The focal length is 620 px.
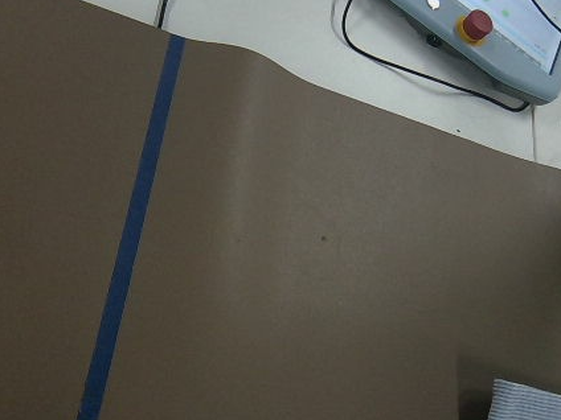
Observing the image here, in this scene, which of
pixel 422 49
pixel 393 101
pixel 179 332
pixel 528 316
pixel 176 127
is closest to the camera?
pixel 179 332

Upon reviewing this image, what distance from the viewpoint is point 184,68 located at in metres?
0.406

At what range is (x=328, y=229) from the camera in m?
0.405

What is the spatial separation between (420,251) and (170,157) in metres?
0.182

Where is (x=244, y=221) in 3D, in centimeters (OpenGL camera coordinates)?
(-2.3, -0.7, -38.3)

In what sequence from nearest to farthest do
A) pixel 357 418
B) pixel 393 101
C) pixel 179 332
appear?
1. pixel 179 332
2. pixel 357 418
3. pixel 393 101

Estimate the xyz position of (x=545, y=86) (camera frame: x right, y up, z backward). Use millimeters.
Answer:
(285, 133, -660)

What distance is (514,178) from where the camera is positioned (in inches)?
19.19

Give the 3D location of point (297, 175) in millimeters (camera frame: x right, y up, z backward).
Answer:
(11, 23, -411)

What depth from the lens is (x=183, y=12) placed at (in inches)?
21.83

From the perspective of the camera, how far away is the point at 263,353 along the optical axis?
1.171ft

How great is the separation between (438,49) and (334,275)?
14.58 inches

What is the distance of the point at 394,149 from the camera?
1.480 ft

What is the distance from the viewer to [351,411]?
36.5 centimetres

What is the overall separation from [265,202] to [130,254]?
0.304ft

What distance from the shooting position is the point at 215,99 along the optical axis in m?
0.406

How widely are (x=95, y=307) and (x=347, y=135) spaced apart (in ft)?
0.691

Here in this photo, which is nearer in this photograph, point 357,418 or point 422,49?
point 357,418

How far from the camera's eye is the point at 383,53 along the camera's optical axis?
631mm

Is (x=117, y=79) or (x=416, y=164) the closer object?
(x=117, y=79)

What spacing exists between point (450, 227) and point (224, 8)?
29.5cm

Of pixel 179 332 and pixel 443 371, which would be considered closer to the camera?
pixel 179 332

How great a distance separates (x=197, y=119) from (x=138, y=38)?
0.065 metres
